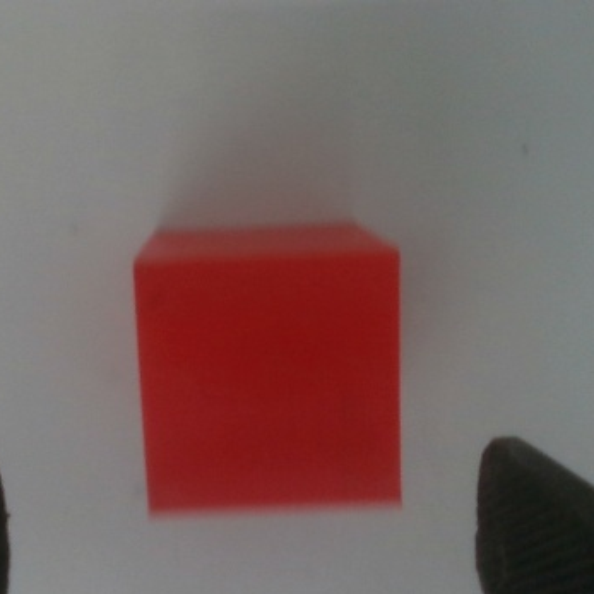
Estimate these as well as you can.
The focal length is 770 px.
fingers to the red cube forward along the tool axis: 1.1 inches
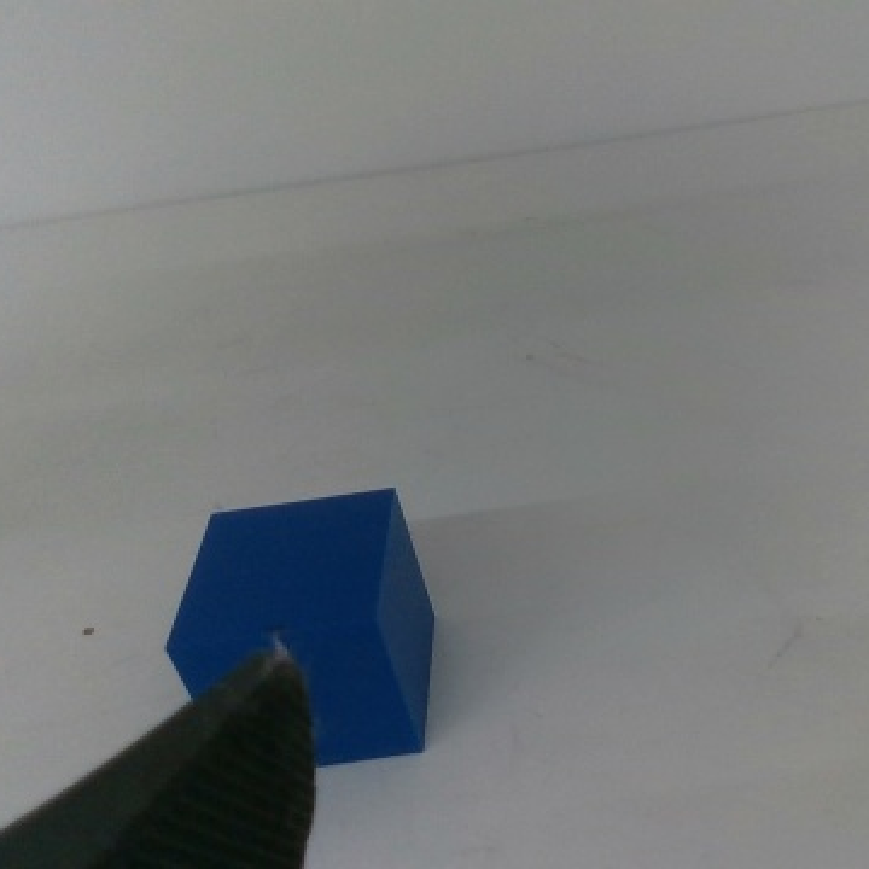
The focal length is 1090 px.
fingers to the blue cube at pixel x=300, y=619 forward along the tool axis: 4.7 inches
